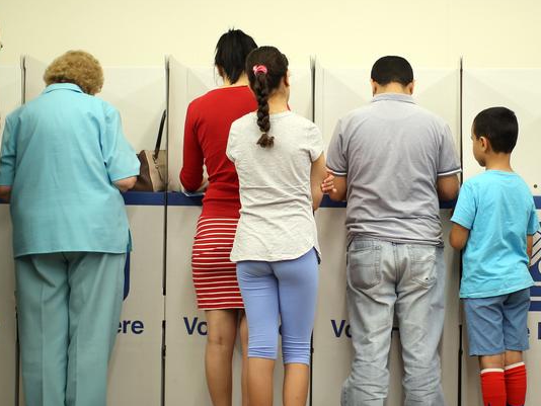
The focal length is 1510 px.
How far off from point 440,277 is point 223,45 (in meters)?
1.13

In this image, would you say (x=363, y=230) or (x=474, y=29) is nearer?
(x=363, y=230)

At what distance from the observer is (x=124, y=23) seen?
8.55 metres

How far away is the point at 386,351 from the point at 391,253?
36 cm

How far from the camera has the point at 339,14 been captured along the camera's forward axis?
27.8 ft

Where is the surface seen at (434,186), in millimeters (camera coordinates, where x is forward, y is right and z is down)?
(5383, 582, -58)

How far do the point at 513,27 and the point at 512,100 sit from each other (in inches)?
87.9

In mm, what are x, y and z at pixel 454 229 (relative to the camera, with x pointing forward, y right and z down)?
(5426, 660, 95)

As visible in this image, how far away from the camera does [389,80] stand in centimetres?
546

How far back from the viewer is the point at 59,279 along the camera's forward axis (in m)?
5.38

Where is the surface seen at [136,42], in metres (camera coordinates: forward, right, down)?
(8.55, -0.76, -0.91)

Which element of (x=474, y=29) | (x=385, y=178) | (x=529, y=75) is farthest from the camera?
(x=474, y=29)

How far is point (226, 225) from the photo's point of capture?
17.0 ft

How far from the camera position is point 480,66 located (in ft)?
27.5

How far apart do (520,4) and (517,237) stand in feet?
10.9

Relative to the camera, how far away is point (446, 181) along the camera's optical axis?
543cm

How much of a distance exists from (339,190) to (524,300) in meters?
0.77

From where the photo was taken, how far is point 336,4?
8461mm

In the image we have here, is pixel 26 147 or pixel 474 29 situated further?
pixel 474 29

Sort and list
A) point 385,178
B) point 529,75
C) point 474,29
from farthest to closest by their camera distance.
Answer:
1. point 474,29
2. point 529,75
3. point 385,178

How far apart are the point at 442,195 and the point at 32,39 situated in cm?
376

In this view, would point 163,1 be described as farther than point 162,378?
Yes

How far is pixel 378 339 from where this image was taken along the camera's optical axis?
5.29 meters
